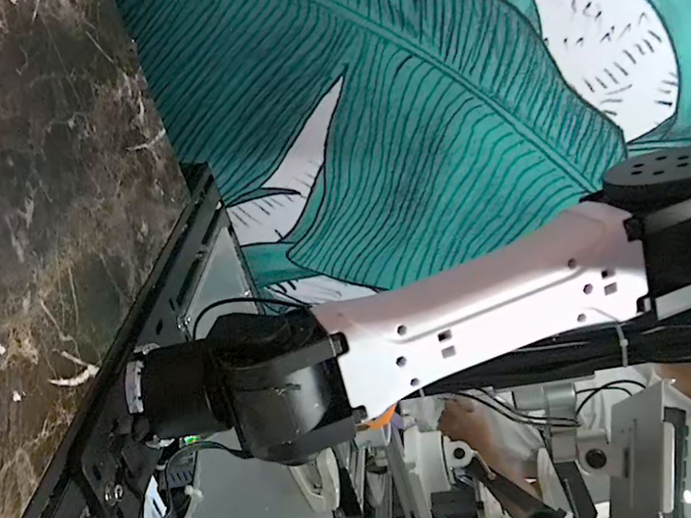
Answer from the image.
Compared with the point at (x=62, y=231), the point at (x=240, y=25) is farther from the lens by 0.235 m.
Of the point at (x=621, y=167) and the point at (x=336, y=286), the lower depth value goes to the point at (x=621, y=167).
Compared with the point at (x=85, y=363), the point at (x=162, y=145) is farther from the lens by 0.195 m.
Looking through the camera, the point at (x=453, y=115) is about 0.705 m away.
